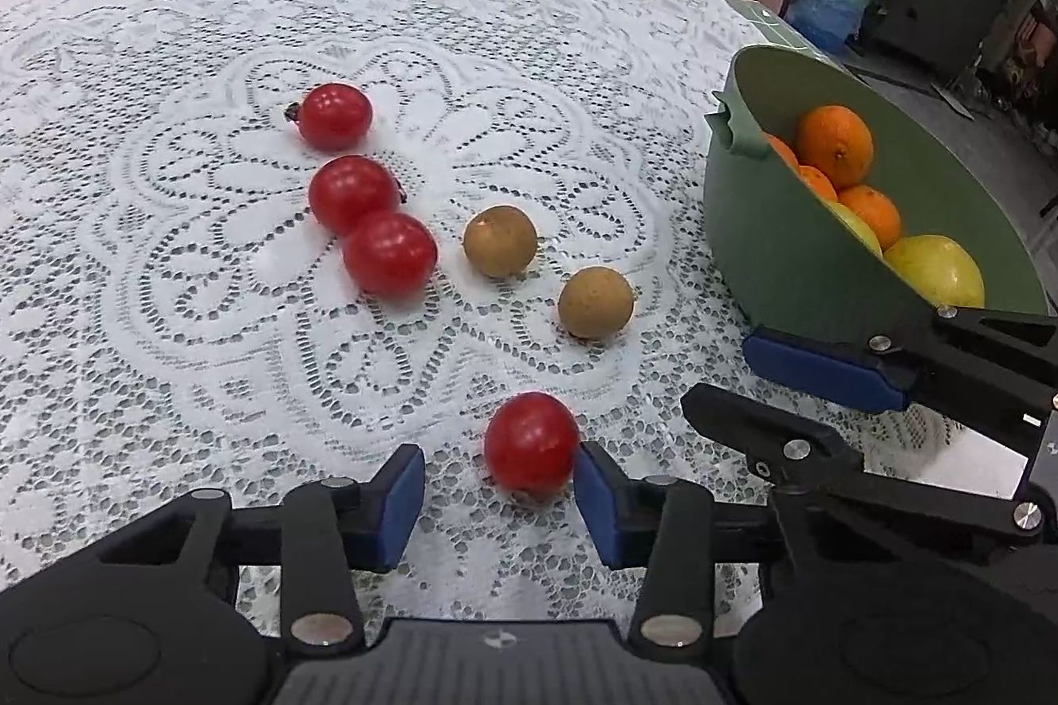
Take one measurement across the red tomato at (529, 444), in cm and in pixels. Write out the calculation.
Real size ≈ 2.9 cm
Opposite edges: (517, 490), (544, 393)
Apparent size = √((544 − 517)² + (490 − 393)²) = 101 px
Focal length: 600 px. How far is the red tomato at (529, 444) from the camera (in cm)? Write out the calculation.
Depth = focal length × real size ÷ apparent size = 600 × 2.9 ÷ 101 = 17.2 cm
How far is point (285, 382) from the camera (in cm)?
17.9
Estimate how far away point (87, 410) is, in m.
0.154
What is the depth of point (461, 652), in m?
0.055
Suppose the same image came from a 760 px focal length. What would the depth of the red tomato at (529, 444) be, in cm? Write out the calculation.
Depth = focal length × real size ÷ apparent size = 760 × 2.9 ÷ 101 = 21.8 cm
